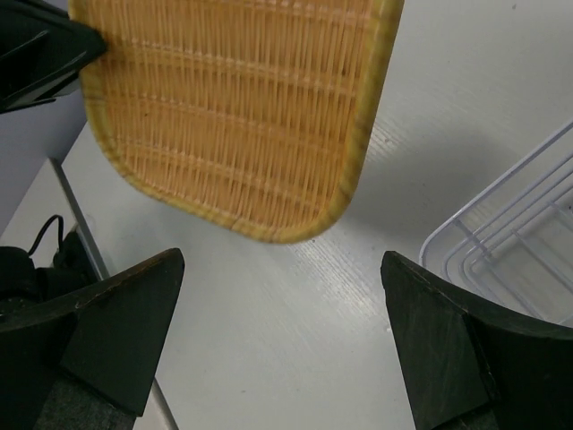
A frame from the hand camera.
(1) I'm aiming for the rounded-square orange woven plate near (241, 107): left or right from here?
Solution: left
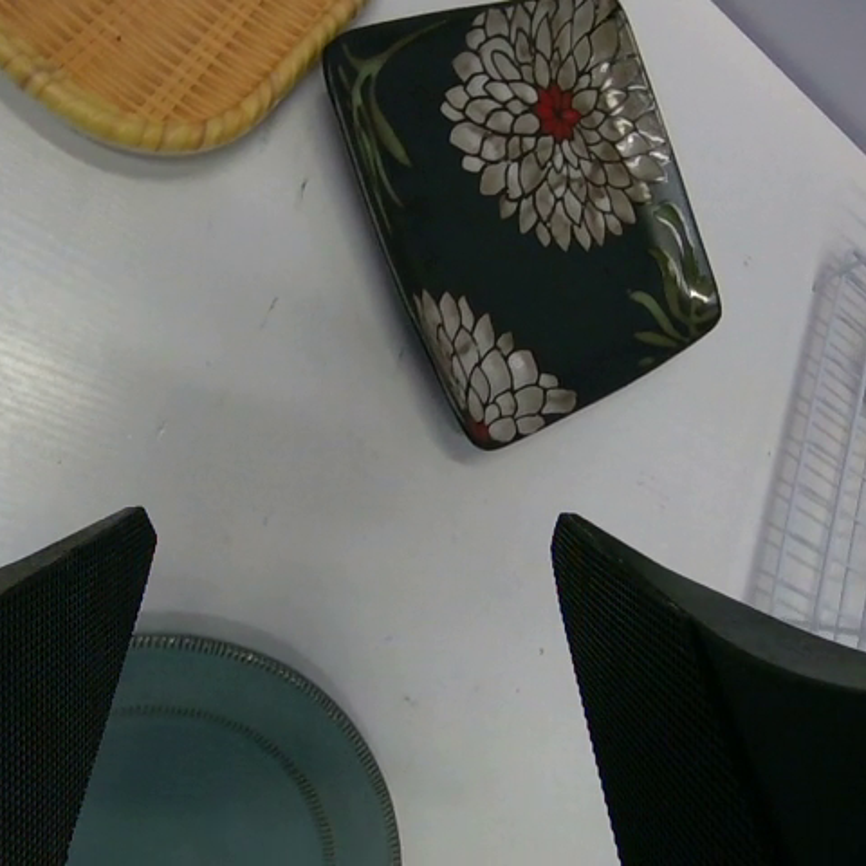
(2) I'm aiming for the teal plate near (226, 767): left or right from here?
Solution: left
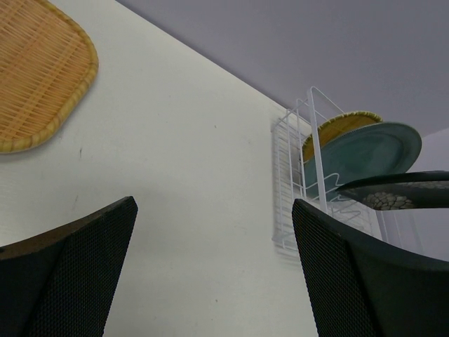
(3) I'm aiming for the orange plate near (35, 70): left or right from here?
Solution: left
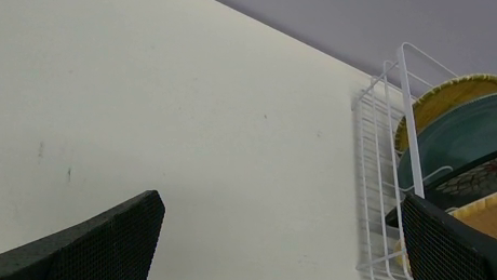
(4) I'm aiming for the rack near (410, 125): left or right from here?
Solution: right
